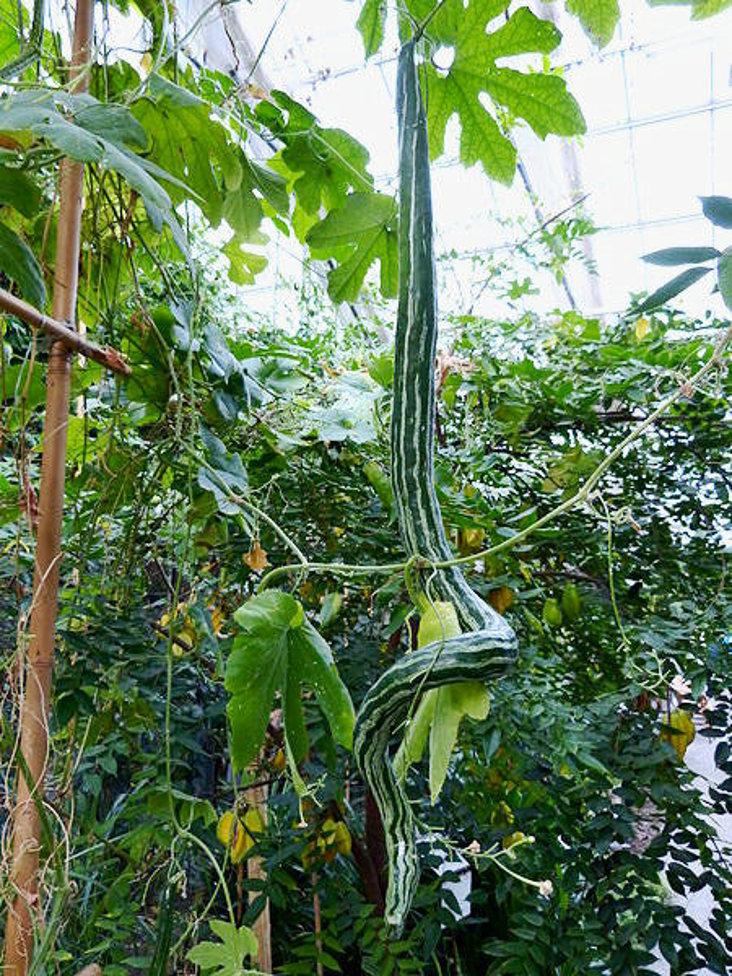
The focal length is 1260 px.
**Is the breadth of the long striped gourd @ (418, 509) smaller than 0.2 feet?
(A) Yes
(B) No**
A

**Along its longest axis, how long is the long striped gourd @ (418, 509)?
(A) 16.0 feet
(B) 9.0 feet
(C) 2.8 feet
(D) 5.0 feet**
C

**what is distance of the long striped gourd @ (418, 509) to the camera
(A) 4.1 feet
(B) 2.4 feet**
A

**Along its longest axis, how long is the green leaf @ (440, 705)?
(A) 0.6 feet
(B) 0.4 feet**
A

